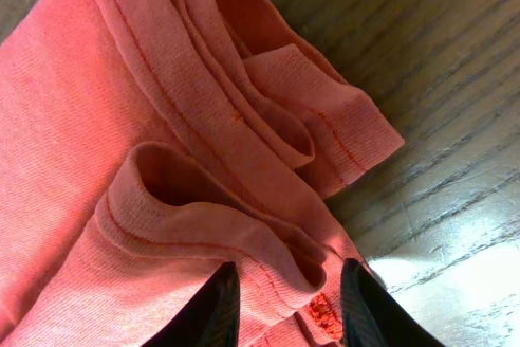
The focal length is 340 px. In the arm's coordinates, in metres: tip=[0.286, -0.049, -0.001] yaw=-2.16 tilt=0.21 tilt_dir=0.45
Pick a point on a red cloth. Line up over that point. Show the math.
Red cloth: at (144, 58)
Going straight down, the gripper lands at: (287, 288)
Error right in the image: about -0.030 m
Error up in the image: about 0.062 m
Image right, in the arm's axes = (cos(yaw), sin(yaw)) = (cos(-2.16), sin(-2.16)) = (-0.556, -0.831)
Image up, in the arm's axes = (-sin(yaw), cos(yaw)) = (0.831, -0.556)
Move = error right * image right + error up * image up = -0.030 * (-0.556, -0.831) + 0.062 * (0.831, -0.556) = (0.068, -0.010) m
New position = tip + move = (0.286, -0.049) + (0.068, -0.010) = (0.354, -0.059) m
Distance to move = sqrt(0.068^2 + (-0.010)^2) = 0.069 m
Lined up to begin with (within 0.02 m)? 0.069 >= 0.02, so no
